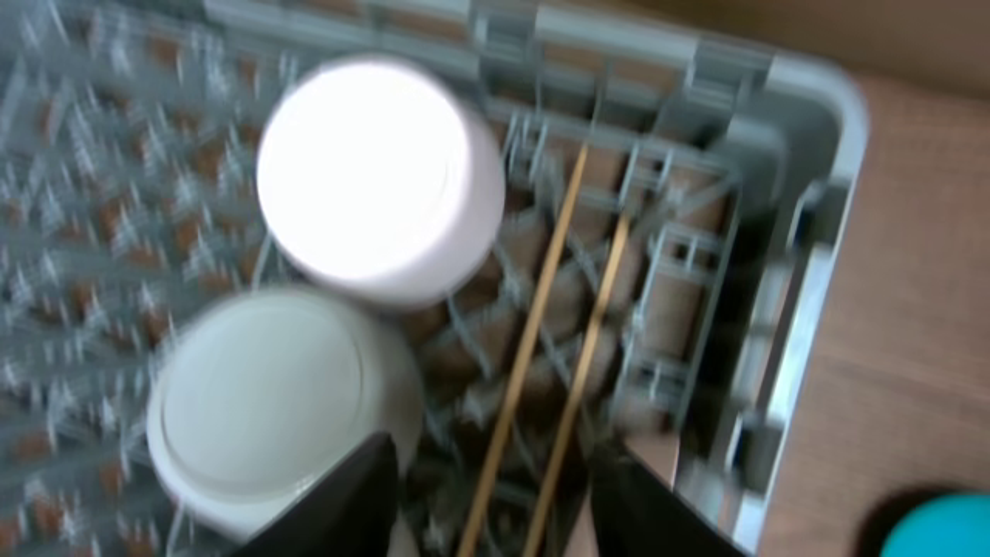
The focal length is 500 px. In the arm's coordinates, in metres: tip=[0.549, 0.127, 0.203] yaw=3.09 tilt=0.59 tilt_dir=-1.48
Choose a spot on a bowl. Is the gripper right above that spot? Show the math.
Bowl: at (271, 403)
Where the gripper would land: (525, 381)
Offset right in the picture ≈ -0.099 m
Offset up in the picture ≈ -0.004 m
Picture right, in the arm's axes = (cos(yaw), sin(yaw)) = (cos(3.09), sin(3.09)) = (-0.999, 0.052)
Picture up, in the arm's axes = (-sin(yaw), cos(yaw)) = (-0.052, -0.999)
Move = offset right × picture right + offset up × picture up = -0.099 × (-0.999, 0.052) + (-0.004) × (-0.052, -0.999) = (0.099, -0.001) m
Target = tip + move = (0.549, 0.127) + (0.099, -0.001) = (0.648, 0.126) m
Distance to move = √(0.099² + (-0.001)²) = 0.099 m
Lined up (within 0.02 m)? 0.099 ≥ 0.02, so no
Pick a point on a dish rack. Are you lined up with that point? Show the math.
Dish rack: at (774, 186)
Where the gripper would land: (525, 381)
Offset right in the picture ≈ 0.119 m
Offset up in the picture ≈ 0.096 m
Picture right, in the arm's axes = (cos(yaw), sin(yaw)) = (cos(3.09), sin(3.09)) = (-0.999, 0.052)
Picture up, in the arm's axes = (-sin(yaw), cos(yaw)) = (-0.052, -0.999)
Move = offset right × picture right + offset up × picture up = 0.119 × (-0.999, 0.052) + 0.096 × (-0.052, -0.999) = (-0.124, -0.090) m
Target = tip + move = (0.549, 0.127) + (-0.124, -0.090) = (0.425, 0.037) m
Distance to move = √((-0.124)² + (-0.090)²) = 0.153 m
Lined up (within 0.02 m)? 0.153 ≥ 0.02, so no
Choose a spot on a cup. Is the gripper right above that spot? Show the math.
Cup: at (379, 178)
Where the gripper would land: (525, 381)
Offset right in the picture ≈ -0.061 m
Offset up in the picture ≈ 0.091 m
Picture right, in the arm's axes = (cos(yaw), sin(yaw)) = (cos(3.09), sin(3.09)) = (-0.999, 0.052)
Picture up, in the arm's axes = (-sin(yaw), cos(yaw)) = (-0.052, -0.999)
Move = offset right × picture right + offset up × picture up = -0.061 × (-0.999, 0.052) + 0.091 × (-0.052, -0.999) = (0.056, -0.094) m
Target = tip + move = (0.549, 0.127) + (0.056, -0.094) = (0.605, 0.033) m
Distance to move = √(0.056² + (-0.094)²) = 0.109 m
Lined up (within 0.02 m)? 0.109 ≥ 0.02, so no
